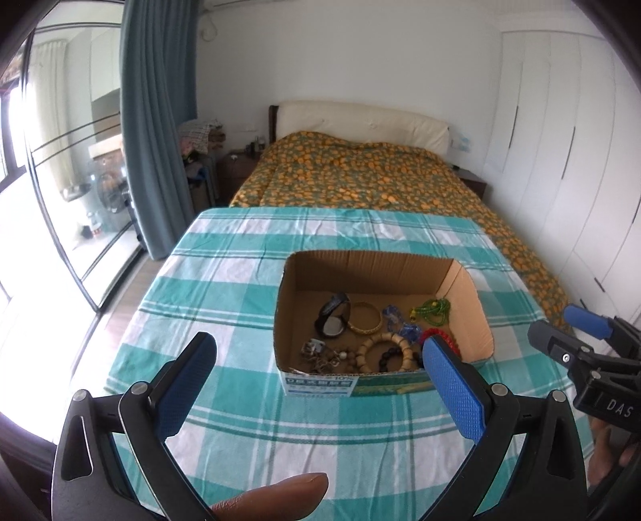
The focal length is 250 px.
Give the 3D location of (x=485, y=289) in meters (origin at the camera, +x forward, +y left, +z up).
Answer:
(0.458, -0.372, -0.053)

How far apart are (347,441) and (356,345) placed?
0.483 ft

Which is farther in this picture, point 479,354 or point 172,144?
point 172,144

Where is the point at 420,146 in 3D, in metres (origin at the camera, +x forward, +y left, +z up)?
(2.021, -0.974, 1.131)

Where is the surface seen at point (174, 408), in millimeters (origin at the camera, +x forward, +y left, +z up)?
(65, 50, -50)

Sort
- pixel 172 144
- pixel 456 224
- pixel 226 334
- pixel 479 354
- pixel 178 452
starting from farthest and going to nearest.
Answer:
pixel 172 144
pixel 456 224
pixel 226 334
pixel 479 354
pixel 178 452

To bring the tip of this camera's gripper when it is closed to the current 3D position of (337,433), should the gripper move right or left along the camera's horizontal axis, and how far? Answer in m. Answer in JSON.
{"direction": "right", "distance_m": 0.025}

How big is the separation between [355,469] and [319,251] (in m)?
0.315

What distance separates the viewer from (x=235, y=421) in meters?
0.261

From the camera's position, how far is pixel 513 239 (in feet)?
3.791

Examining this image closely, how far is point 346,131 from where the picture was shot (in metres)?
1.957

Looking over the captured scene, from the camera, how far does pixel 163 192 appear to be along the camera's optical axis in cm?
143.9

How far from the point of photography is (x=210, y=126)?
187.4 centimetres

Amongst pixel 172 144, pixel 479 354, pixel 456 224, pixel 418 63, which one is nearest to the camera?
pixel 479 354

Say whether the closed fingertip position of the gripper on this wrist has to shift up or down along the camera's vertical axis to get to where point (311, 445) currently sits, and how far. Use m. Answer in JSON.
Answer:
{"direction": "down", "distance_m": 0.185}

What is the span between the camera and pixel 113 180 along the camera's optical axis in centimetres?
150.4

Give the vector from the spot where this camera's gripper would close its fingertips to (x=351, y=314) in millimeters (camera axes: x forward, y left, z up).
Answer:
(277, -56, -47)

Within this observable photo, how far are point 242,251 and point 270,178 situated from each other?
1.269 meters

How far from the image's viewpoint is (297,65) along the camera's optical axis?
1708 mm

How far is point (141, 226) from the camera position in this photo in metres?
1.425

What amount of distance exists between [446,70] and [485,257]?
7.681 ft

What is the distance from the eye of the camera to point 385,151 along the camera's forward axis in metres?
1.925

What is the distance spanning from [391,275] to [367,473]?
313 mm

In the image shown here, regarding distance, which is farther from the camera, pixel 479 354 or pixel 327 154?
pixel 327 154

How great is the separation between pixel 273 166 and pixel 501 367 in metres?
1.867

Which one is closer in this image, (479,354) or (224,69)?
(479,354)

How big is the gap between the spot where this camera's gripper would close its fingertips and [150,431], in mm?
98
